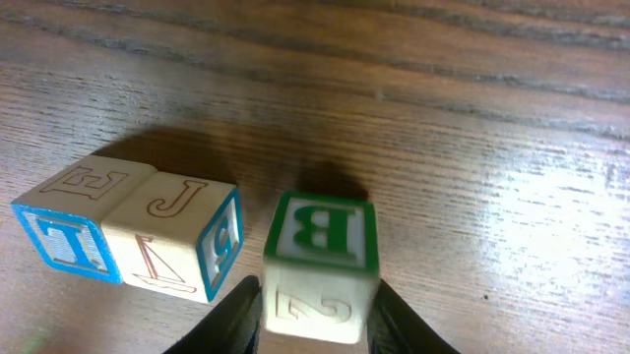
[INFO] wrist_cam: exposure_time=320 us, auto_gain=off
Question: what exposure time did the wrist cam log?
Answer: The logged exposure time is 320 us.

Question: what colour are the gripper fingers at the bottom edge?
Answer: The gripper fingers are black.

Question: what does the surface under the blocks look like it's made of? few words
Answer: Dark-stained wood

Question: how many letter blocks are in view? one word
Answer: Three

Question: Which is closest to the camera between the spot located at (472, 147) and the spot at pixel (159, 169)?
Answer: the spot located at (472, 147)

